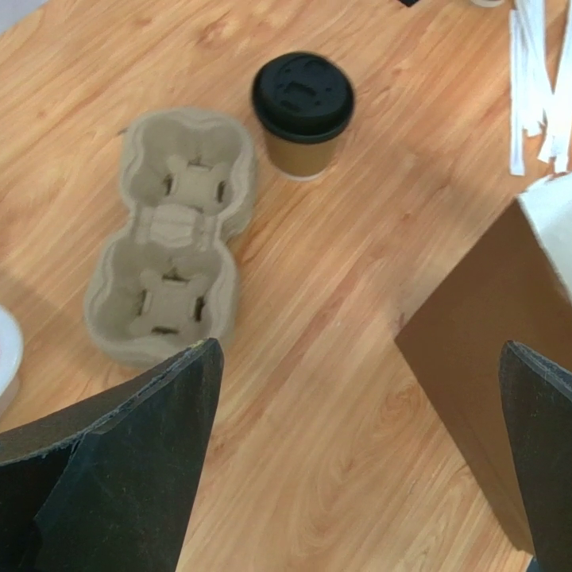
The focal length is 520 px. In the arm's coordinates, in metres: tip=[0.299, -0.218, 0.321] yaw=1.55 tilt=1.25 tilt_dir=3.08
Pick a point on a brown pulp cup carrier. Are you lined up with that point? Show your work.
Brown pulp cup carrier: pixel (162, 291)
Going straight down, the gripper lands at: (315, 446)
Gap right in the image ≈ -0.132 m
Gap up in the image ≈ 0.117 m
Image right, in the arm's axes = (cos(yaw), sin(yaw)) = (cos(1.55), sin(1.55)) = (0.021, 1.000)
Image up, in the arm's axes = (-sin(yaw), cos(yaw)) = (-1.000, 0.021)
Move = gap right × image right + gap up × image up = -0.132 × (0.021, 1.000) + 0.117 × (-1.000, 0.021) = (-0.120, -0.130) m
New position = tip + move = (0.299, -0.218) + (-0.120, -0.130) = (0.179, -0.348) m
Length of the move = √((-0.120)² + (-0.130)²) = 0.177 m
Lined up (within 0.02 m)? 0.177 ≥ 0.02, so no
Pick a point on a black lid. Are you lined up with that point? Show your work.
Black lid: pixel (303, 96)
Going straight down, the gripper lands at: (315, 446)
Gap right in the image ≈ -0.026 m
Gap up in the image ≈ 0.271 m
Image right, in the arm's axes = (cos(yaw), sin(yaw)) = (cos(1.55), sin(1.55)) = (0.021, 1.000)
Image up, in the arm's axes = (-sin(yaw), cos(yaw)) = (-1.000, 0.021)
Move = gap right × image right + gap up × image up = -0.026 × (0.021, 1.000) + 0.271 × (-1.000, 0.021) = (-0.272, -0.020) m
New position = tip + move = (0.299, -0.218) + (-0.272, -0.020) = (0.027, -0.238) m
Length of the move = √((-0.272)² + (-0.020)²) = 0.273 m
Lined up (within 0.02 m)? 0.273 ≥ 0.02, so no
